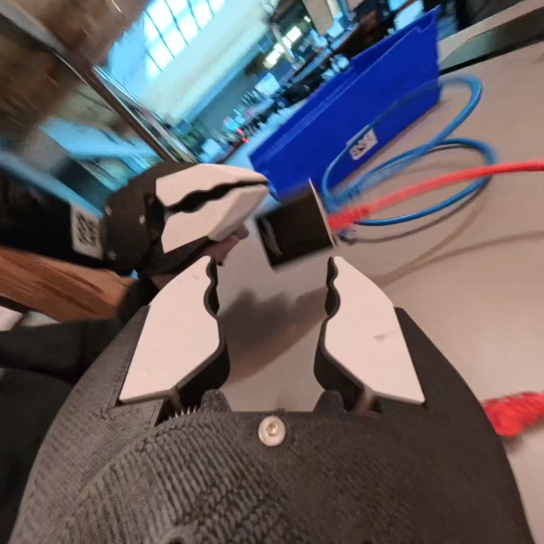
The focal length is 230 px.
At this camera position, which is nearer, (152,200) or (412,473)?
(412,473)

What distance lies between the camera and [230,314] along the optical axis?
12.63 inches

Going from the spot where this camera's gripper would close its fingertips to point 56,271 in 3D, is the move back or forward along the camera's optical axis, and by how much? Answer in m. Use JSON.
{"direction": "forward", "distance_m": 0.488}

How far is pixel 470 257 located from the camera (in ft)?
0.536

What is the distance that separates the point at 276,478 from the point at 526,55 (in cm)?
49.6

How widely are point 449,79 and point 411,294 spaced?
0.419m

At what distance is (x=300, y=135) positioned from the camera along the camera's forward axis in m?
0.315

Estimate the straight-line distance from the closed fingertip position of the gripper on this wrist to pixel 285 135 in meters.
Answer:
0.455

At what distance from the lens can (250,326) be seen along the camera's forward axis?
0.898 feet

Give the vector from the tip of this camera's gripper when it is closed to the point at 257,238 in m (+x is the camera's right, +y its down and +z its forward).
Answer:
(-0.027, -0.055, 0.288)

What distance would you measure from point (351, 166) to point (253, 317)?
0.917ft

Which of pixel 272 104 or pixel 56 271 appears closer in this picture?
pixel 56 271

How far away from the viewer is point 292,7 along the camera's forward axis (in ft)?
15.480

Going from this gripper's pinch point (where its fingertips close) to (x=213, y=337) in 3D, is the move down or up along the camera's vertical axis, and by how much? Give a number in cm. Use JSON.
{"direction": "down", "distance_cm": 3.0}

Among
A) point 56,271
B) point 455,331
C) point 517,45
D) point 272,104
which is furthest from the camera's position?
point 272,104

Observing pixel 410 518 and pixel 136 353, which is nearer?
pixel 410 518

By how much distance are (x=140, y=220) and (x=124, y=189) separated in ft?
0.116

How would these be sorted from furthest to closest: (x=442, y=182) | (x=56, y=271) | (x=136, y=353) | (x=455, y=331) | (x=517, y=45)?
(x=56, y=271), (x=517, y=45), (x=442, y=182), (x=455, y=331), (x=136, y=353)

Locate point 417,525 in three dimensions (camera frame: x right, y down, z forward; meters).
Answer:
(0.024, 0.043, 0.038)

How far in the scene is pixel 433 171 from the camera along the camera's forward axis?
0.248 m

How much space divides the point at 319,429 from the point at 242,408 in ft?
0.583

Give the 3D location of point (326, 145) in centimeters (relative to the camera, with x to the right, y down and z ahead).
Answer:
(7.9, -18.4, 33.2)

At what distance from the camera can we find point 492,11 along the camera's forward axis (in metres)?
1.704

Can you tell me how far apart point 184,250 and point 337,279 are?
11.9cm

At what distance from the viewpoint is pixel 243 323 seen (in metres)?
0.285

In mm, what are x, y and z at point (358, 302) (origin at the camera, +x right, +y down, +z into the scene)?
(35, 12, 92)

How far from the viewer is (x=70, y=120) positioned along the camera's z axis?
14.490 feet
